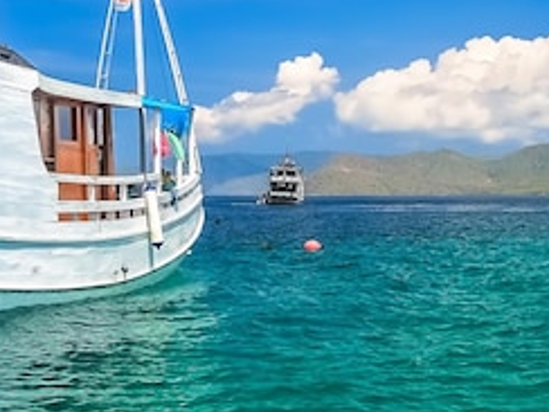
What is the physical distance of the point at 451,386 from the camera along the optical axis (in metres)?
13.0

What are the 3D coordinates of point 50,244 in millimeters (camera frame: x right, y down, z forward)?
(-4492, 790, 17440)

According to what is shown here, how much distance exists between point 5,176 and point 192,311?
6.24m

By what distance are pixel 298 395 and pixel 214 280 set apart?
16798mm

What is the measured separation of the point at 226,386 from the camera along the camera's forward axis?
1258 cm

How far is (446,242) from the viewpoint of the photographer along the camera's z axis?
54138 millimetres

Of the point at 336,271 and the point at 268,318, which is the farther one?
the point at 336,271

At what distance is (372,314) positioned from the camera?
20.7 meters

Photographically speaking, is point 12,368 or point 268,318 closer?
point 12,368

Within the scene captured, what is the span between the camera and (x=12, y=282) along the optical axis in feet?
53.9

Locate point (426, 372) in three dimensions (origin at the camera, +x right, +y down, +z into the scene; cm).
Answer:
(218, 244, 1394)

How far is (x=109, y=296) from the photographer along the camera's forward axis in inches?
818

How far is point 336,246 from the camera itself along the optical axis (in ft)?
164

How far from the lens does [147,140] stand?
23.2 m

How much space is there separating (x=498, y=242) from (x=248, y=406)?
4519 cm

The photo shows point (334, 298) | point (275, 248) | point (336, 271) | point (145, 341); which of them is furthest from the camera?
point (275, 248)

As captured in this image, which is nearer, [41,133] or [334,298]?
[41,133]

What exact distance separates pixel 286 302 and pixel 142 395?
11.1 metres

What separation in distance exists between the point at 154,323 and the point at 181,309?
2.47 metres

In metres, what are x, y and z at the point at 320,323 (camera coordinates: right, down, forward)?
(0.89, 2.39, 18.96)

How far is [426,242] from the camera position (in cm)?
5440

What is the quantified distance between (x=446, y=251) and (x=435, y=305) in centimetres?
2346

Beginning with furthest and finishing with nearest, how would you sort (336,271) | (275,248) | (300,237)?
(300,237) > (275,248) > (336,271)
